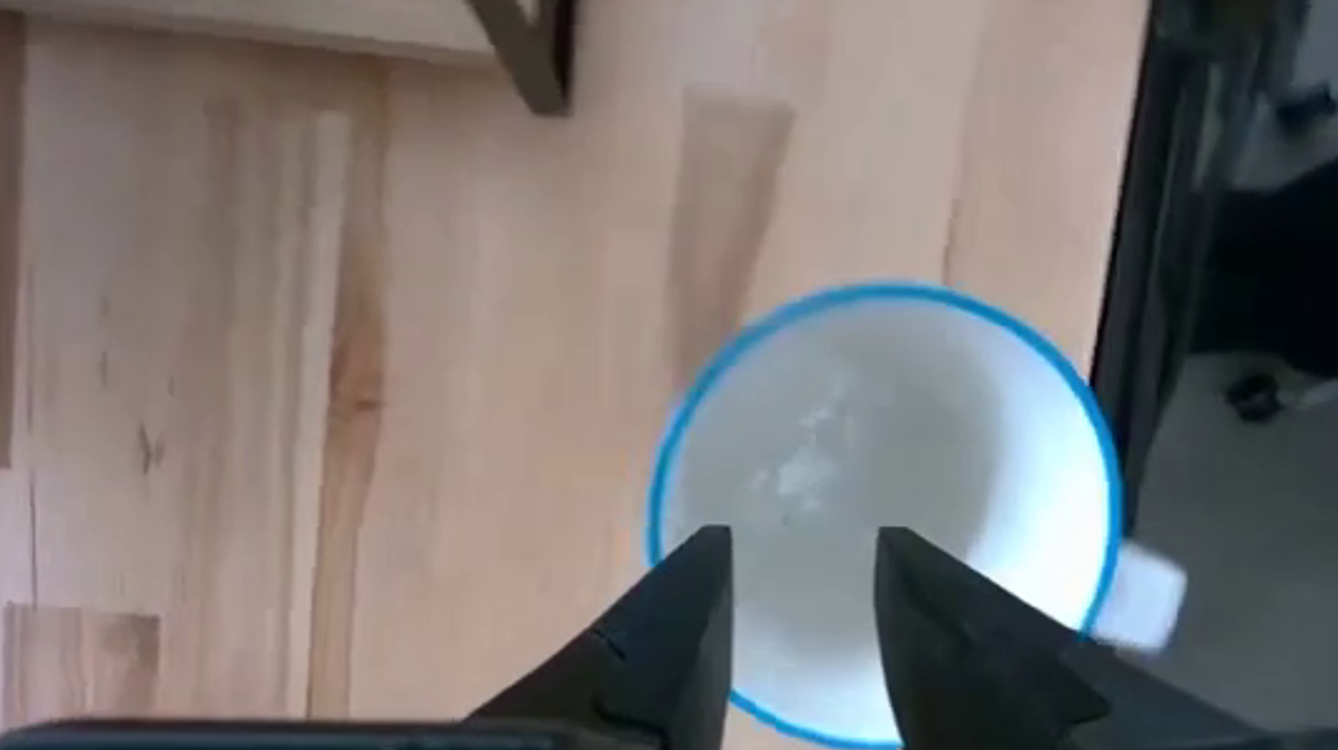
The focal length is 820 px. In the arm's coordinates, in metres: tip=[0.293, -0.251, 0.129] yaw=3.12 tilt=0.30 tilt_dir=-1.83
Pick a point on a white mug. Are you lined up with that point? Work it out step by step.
White mug: at (889, 412)
Where the gripper would land: (779, 512)
Gap right in the image ≈ 0.021 m
Gap up in the image ≈ 0.018 m
Image right, in the arm's axes = (cos(yaw), sin(yaw)) = (cos(3.12), sin(3.12)) = (-1.000, 0.022)
Image up, in the arm's axes = (-sin(yaw), cos(yaw)) = (-0.022, -1.000)
Move = gap right × image right + gap up × image up = 0.021 × (-1.000, 0.022) + 0.018 × (-0.022, -1.000) = (-0.021, -0.018) m
Target = tip + move = (0.293, -0.251) + (-0.021, -0.018) = (0.272, -0.269) m
Length of the move = √((-0.021)² + (-0.018)²) = 0.028 m
Lined up (within 0.02 m)? 0.028 ≥ 0.02, so no
